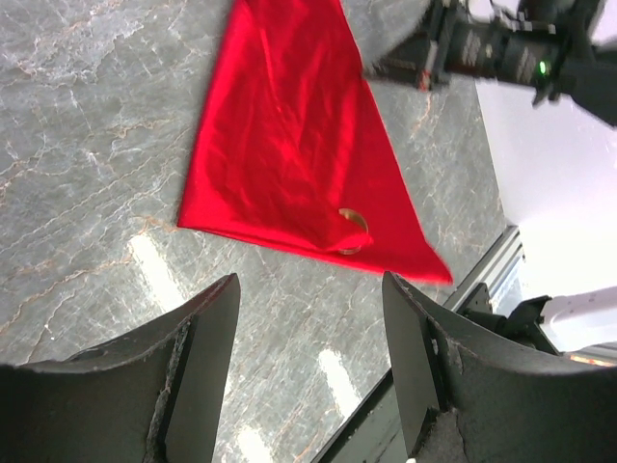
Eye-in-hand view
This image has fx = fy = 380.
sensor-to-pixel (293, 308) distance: 40.1 centimetres
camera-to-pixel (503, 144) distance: 73.6 centimetres
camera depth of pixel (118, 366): 6.1 centimetres
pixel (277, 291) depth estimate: 38.8 centimetres
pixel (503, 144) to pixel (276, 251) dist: 57.2 centimetres
